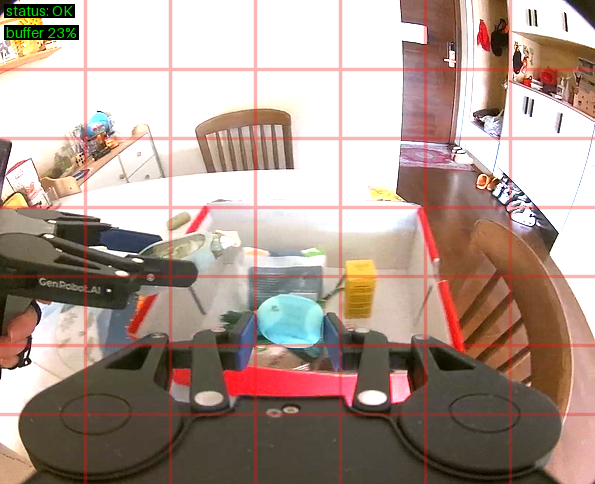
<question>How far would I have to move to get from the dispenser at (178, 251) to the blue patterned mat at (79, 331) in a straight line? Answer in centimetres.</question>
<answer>33.1 centimeters</answer>
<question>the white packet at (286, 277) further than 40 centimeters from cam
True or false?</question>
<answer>false</answer>
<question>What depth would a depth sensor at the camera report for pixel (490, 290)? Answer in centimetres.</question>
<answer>43.8 centimeters</answer>
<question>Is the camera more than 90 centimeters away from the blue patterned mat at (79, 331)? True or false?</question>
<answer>false</answer>
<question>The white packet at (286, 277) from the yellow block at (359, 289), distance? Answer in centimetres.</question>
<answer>9.2 centimeters</answer>
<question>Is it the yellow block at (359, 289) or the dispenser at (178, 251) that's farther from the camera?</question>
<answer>the yellow block</answer>
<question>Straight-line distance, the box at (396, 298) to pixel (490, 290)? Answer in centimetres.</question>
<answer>26.7 centimeters</answer>
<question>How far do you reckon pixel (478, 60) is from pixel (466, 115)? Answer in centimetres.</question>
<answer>64.6 centimeters</answer>
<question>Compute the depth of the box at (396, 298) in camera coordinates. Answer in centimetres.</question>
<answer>34.5 centimeters</answer>
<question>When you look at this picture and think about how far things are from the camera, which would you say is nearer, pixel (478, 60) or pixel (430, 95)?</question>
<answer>pixel (478, 60)</answer>
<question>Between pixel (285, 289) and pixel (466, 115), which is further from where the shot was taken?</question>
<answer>pixel (466, 115)</answer>
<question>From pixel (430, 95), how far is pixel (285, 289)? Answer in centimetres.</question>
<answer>297.0 centimeters</answer>
